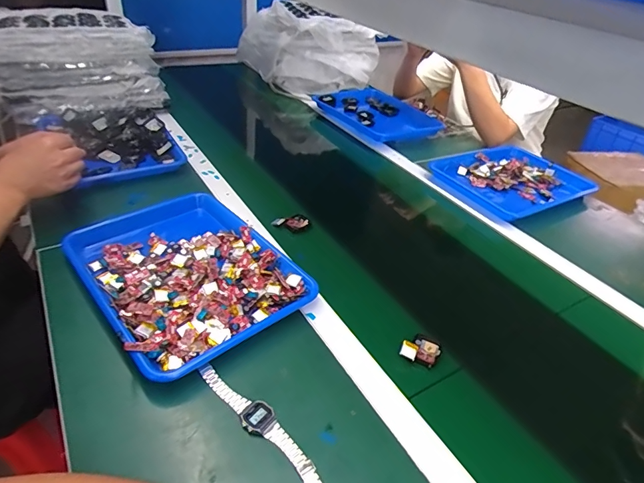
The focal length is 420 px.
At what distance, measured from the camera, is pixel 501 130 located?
1043mm

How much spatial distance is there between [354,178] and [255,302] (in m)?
1.358

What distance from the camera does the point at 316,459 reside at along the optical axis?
42.4 centimetres

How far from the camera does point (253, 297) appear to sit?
571mm

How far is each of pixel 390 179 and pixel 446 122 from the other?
215mm

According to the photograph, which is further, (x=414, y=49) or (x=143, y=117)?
(x=414, y=49)

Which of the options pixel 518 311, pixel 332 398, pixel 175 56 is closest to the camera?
pixel 332 398

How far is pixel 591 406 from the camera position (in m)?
1.111

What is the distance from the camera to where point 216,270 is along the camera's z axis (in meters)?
0.597

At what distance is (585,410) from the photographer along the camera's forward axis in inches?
44.20

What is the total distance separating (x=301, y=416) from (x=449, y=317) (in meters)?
1.080

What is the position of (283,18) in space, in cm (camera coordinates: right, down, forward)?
(-11.4, -66.5, 125.6)

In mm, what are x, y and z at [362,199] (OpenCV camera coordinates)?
(193, -203, 2025)

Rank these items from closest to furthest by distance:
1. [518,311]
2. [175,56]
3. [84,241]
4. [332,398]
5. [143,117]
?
[332,398] → [84,241] → [143,117] → [518,311] → [175,56]

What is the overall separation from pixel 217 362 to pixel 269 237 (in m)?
0.323

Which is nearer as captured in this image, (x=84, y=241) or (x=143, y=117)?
(x=84, y=241)

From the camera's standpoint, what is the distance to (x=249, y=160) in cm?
164.0

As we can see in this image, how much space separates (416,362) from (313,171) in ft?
4.578

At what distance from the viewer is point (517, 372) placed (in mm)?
1255

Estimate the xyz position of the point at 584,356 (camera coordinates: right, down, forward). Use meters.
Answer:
(0.718, 0.314, 1.153)

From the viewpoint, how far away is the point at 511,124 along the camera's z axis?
1038 mm

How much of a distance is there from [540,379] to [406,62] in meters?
0.971

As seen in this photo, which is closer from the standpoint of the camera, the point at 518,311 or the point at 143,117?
the point at 143,117
